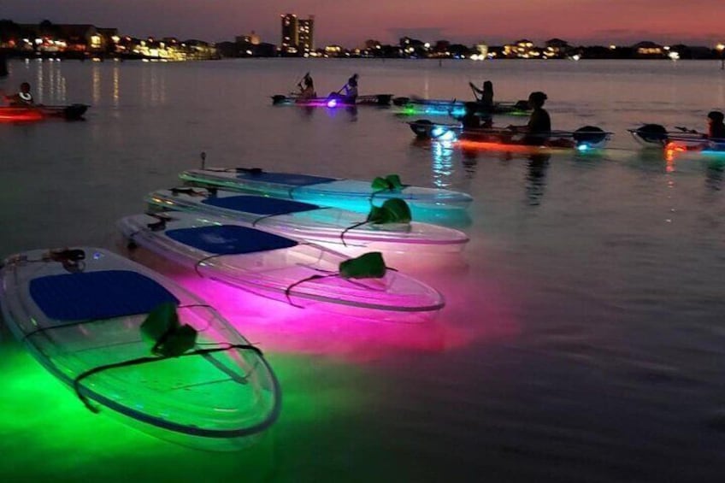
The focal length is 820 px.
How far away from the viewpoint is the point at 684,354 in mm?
6145

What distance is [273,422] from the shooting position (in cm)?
442

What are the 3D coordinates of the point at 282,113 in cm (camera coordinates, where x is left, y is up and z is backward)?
(289, 464, -2977)

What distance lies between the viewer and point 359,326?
6.58 meters

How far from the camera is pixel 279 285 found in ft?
22.1

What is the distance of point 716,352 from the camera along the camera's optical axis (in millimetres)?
6184

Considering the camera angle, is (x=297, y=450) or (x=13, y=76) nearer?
(x=297, y=450)

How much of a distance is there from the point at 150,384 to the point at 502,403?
7.32 ft

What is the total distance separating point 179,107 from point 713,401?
2946cm

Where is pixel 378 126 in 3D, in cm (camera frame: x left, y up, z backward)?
(-47, 342, -2458)

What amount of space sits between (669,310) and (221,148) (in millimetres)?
13594

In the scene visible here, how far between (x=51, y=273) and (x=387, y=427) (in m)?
3.04

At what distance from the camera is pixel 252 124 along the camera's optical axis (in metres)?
25.4

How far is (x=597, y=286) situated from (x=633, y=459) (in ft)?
11.0

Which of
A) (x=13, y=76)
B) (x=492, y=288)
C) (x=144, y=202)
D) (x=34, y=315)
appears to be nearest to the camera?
(x=34, y=315)

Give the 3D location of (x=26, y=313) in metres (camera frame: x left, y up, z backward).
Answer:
(2.27, -0.48, -5.55)

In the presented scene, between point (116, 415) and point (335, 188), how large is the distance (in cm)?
654

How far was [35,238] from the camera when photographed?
9.26 m

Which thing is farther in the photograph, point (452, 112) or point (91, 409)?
point (452, 112)

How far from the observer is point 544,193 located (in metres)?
13.1

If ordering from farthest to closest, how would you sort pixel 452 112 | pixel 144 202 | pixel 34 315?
pixel 452 112, pixel 144 202, pixel 34 315

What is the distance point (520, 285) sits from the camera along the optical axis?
7895 mm

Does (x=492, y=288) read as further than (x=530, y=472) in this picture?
Yes
